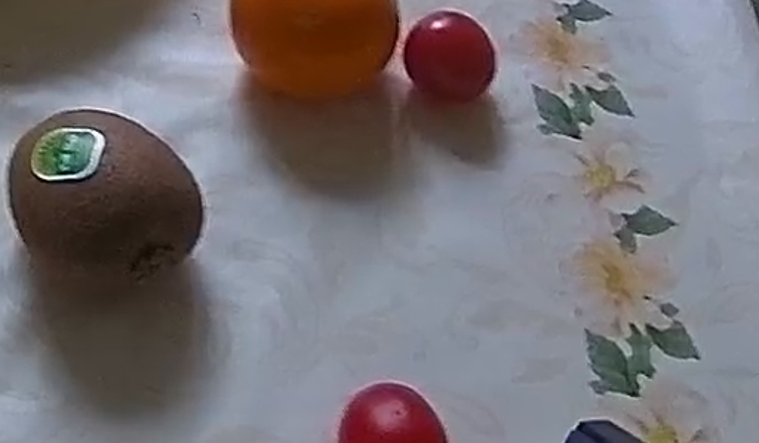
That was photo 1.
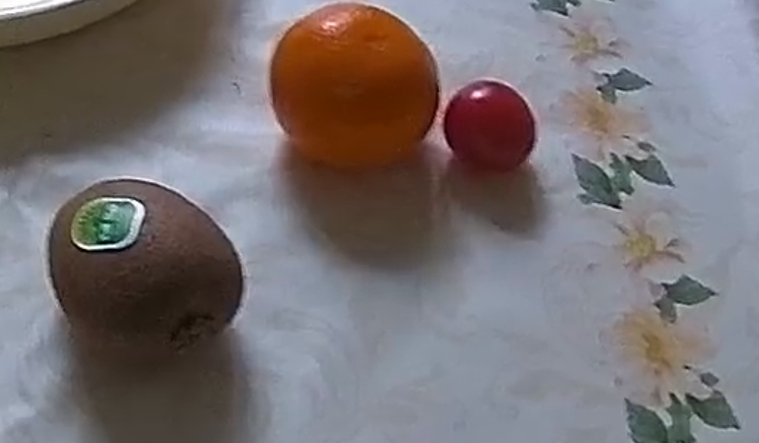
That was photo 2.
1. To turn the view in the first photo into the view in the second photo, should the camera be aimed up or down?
up
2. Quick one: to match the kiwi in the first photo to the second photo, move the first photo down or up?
down
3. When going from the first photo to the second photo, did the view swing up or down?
up
